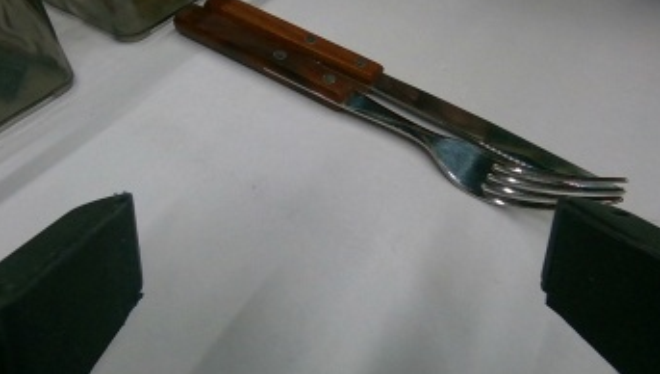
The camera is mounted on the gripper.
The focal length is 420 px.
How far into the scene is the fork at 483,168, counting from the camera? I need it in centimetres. 16.6 cm
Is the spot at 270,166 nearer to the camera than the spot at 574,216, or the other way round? the spot at 574,216
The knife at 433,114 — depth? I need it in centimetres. 18.0 cm
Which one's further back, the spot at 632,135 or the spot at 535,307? the spot at 632,135
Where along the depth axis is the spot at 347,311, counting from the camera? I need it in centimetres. 13.0 cm
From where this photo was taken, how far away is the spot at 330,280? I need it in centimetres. 13.6 cm
